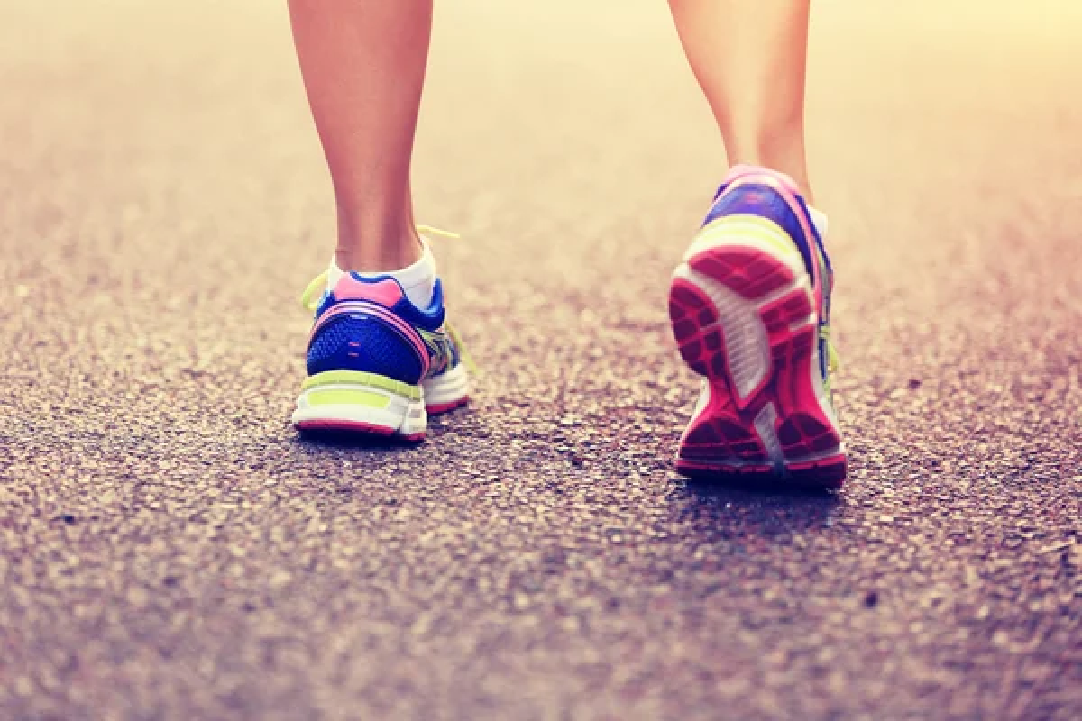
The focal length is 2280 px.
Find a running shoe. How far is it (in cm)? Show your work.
Location: (760, 339)
Opposite edges: (749, 166), (767, 476)
Size in the image = √((767 - 749)² + (476 - 166)²) = 311 px
Real size ≈ 18.4 cm
Depth = focal length × real size / size in the image = 2280 × 18.4 / 311 = 134.9 cm
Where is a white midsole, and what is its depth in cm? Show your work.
Location: (366, 415)
Opposite edges: (298, 404), (426, 417)
Size in the image = √((426 - 298)² + (417 - 404)²) = 129 px
Real size ≈ 8.4 cm
Depth = focal length × real size / size in the image = 2280 × 8.4 / 129 = 148.5 cm
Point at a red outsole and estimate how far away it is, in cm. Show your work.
Location: (778, 386)
Opposite edges: (724, 247), (778, 478)
Size in the image = √((778 - 724)² + (478 - 247)²) = 237 px
Real size ≈ 14.2 cm
Depth = focal length × real size / size in the image = 2280 × 14.2 / 237 = 136.6 cm
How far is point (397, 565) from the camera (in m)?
1.288
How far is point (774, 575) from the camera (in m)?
1.287
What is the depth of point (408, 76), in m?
1.508
